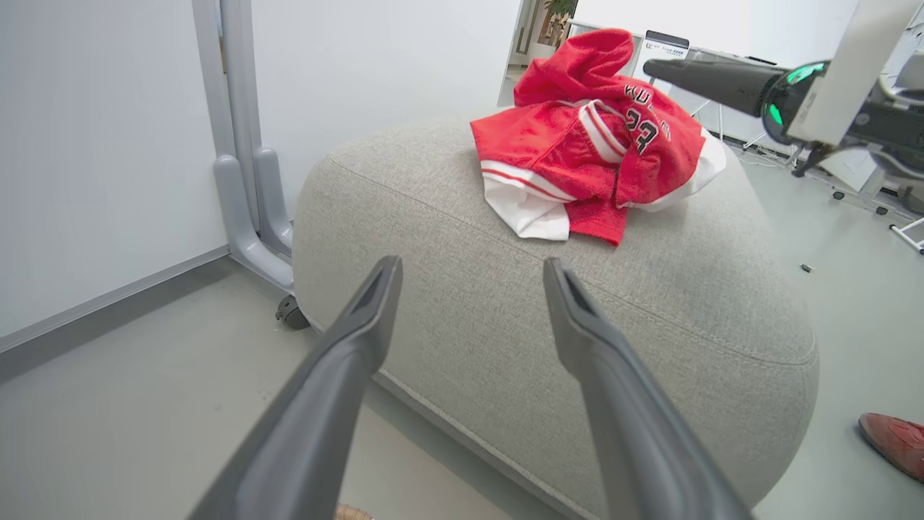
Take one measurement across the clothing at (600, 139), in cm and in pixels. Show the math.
Physical size ≈ 16.4 cm
Endpoints: (504, 219), (658, 91)
Size in the image = sqrt((658 - 504)^2 + (219 - 91)^2) = 200 px
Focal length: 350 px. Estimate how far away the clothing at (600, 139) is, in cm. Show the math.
Depth = focal length * physical size / size in the image = 350 * 16.4 / 200 = 28.7 cm
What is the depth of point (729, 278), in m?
0.282
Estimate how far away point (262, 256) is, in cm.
59.8
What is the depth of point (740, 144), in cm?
274.6
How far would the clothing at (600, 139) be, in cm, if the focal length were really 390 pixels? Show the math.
Depth = focal length * physical size / size in the image = 390 * 16.4 / 200 = 32.0 cm
